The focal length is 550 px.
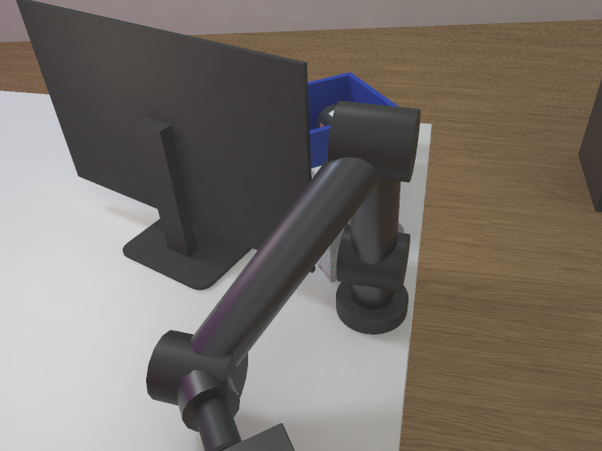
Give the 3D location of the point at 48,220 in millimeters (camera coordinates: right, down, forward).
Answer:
(-531, -10, 1192)

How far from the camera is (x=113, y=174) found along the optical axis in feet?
3.610

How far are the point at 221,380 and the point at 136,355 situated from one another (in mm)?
272

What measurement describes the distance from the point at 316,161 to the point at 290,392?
42.4cm

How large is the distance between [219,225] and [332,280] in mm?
227

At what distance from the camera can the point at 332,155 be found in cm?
68.2

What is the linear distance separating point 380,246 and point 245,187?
241 mm

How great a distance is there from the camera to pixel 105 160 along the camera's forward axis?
3.574ft

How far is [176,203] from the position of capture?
0.985 meters

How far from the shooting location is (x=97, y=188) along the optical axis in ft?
4.199

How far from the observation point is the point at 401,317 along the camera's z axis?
90.5cm

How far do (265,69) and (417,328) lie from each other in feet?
3.979

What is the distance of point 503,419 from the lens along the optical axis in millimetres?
1480

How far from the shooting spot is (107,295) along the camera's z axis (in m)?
1.007

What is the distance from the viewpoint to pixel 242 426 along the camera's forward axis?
2.588 ft

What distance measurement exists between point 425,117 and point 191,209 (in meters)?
2.067

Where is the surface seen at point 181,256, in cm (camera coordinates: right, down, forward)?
(-22.8, 5.9, 106.7)

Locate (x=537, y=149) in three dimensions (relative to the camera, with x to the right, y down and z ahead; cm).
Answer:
(110.5, -35.3, 254.3)
